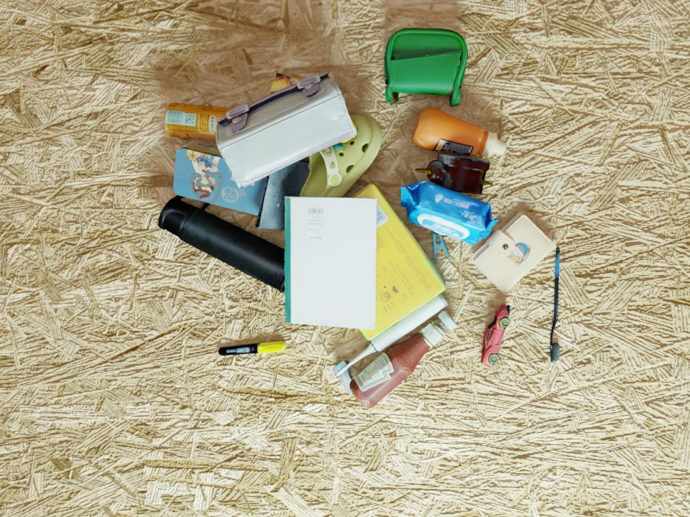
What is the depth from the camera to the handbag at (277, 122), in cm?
101.0
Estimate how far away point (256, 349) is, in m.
1.150
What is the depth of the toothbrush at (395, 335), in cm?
110.2
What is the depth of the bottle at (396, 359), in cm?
109.7
